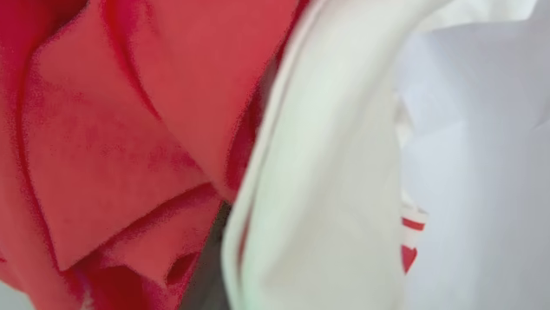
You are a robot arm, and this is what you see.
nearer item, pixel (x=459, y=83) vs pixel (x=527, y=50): Pixel (x=527, y=50).
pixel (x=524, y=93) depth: 17.5 cm.
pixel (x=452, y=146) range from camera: 20.5 cm.
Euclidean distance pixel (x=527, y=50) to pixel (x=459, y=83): 3.4 cm.
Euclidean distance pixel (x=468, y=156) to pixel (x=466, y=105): 2.4 cm.
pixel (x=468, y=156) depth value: 20.1 cm.
